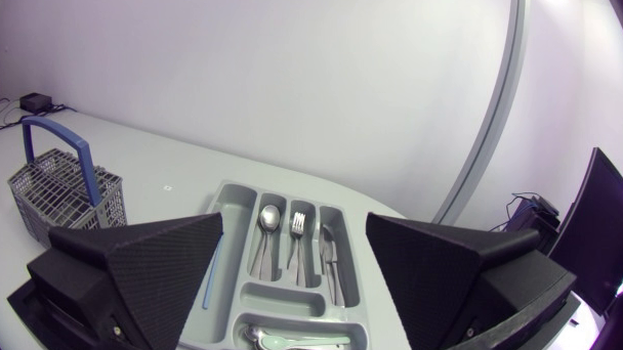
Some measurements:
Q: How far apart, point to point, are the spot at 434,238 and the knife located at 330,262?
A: about 41.0 centimetres
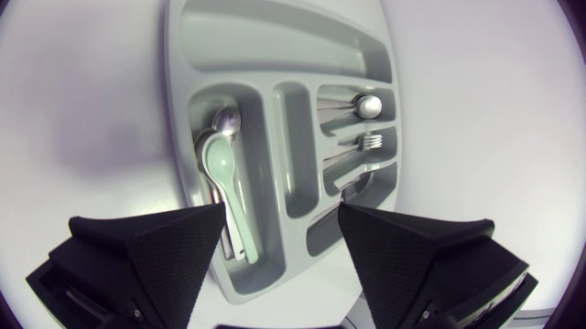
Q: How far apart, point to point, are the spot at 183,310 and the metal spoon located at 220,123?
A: about 13.0 centimetres
